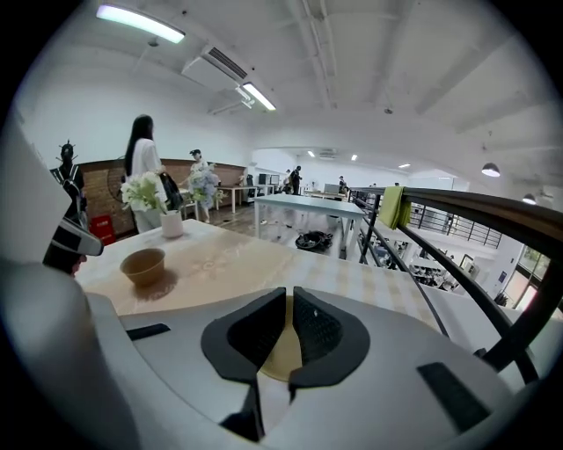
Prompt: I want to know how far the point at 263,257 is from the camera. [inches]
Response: approx. 14.6in

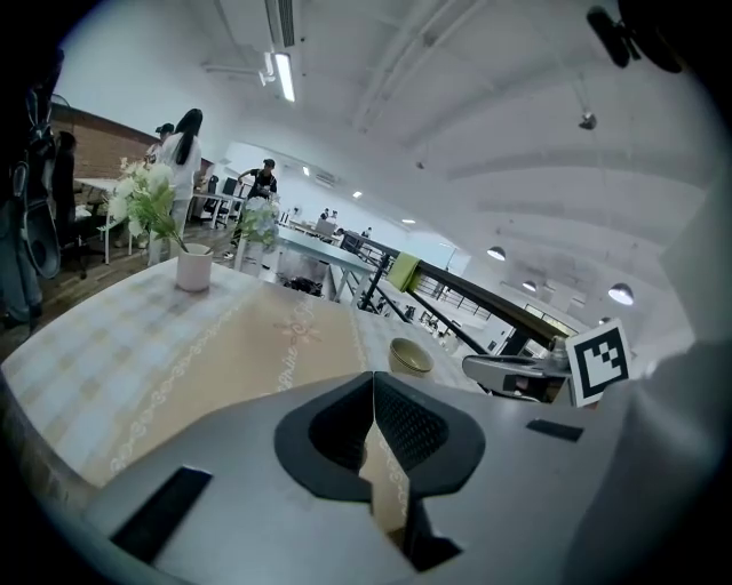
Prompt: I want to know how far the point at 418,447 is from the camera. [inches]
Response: approx. 2.5in

